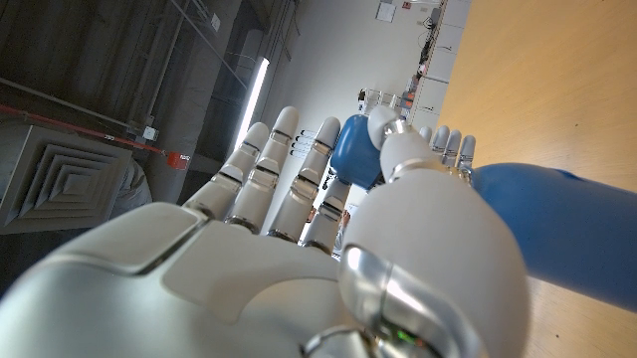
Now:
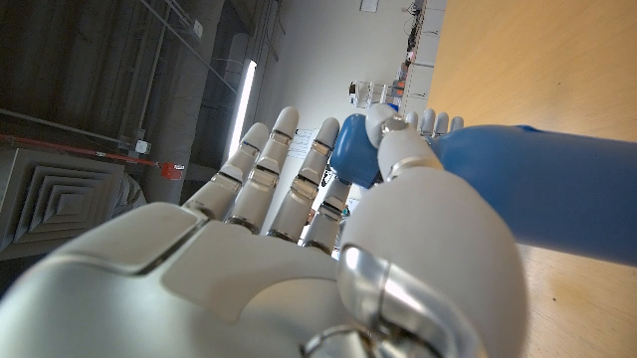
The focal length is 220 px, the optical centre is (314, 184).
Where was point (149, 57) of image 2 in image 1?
[164, 45]
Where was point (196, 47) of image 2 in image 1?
[212, 40]
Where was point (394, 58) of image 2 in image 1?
[405, 69]
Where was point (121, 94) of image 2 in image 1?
[133, 79]
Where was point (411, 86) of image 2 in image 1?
[420, 98]
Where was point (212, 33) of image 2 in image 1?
[228, 27]
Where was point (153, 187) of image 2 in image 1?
[157, 174]
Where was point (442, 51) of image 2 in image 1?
[458, 71]
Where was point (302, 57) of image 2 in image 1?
[314, 59]
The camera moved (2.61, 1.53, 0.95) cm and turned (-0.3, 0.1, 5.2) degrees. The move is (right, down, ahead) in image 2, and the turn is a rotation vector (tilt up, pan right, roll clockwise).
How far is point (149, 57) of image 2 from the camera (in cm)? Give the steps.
Same point in image 1: (164, 45)
Lens distortion: small, but non-square pixels can throw off triangulation
Estimated depth ≈ 226.0 cm
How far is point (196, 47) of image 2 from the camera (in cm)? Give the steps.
Same point in image 1: (212, 40)
Lens distortion: small, but non-square pixels can throw off triangulation
Estimated depth ≈ 234.3 cm
